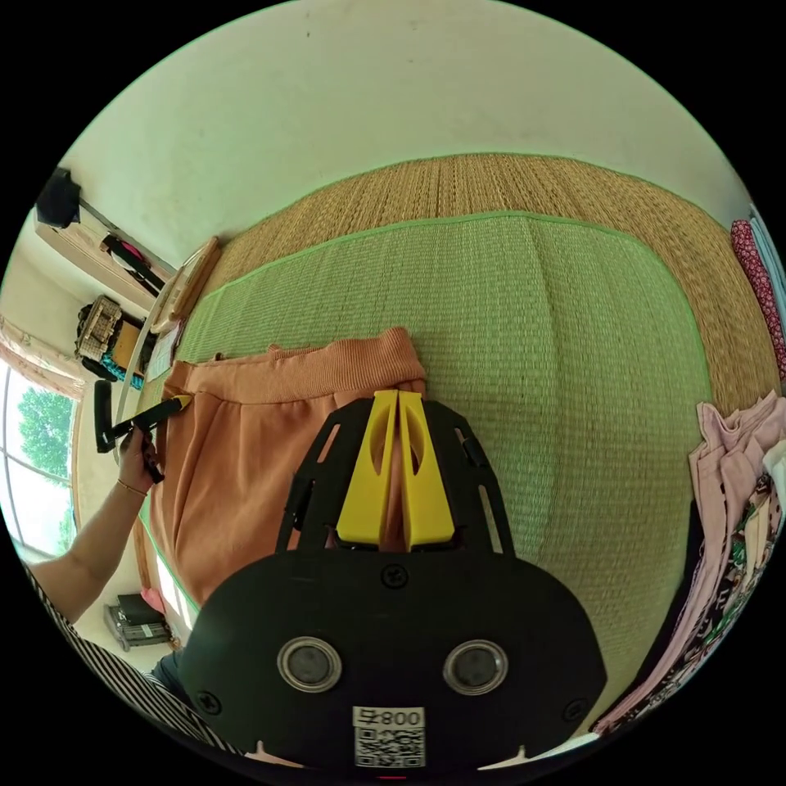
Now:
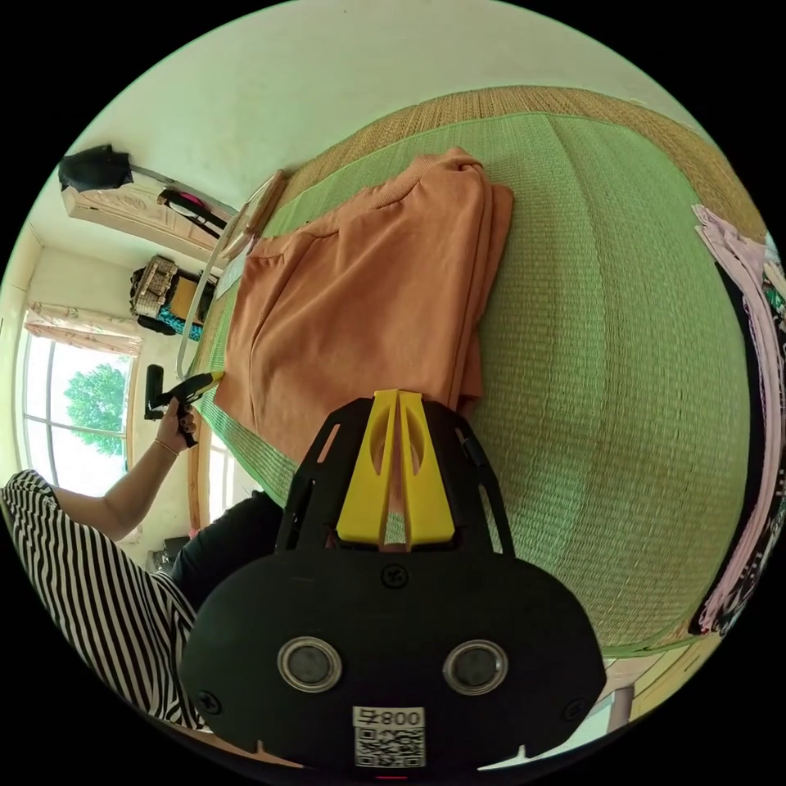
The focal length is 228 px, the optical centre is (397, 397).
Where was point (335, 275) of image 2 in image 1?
[241, 493]
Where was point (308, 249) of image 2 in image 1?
[212, 422]
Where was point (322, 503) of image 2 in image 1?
on the gripper
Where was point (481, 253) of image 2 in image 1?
hidden
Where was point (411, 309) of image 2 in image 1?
hidden
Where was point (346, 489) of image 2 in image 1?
on the gripper
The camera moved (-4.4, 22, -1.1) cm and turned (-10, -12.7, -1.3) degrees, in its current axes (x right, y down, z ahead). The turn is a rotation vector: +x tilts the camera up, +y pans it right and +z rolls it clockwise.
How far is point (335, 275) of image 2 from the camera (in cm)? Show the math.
Same point in image 1: (241, 493)
Lens distortion: too large to triangulate
Estimated depth ≈ 26.7 cm
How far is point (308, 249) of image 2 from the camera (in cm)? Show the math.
Same point in image 1: (212, 422)
Lens distortion: too large to triangulate
Estimated depth ≈ 31.1 cm
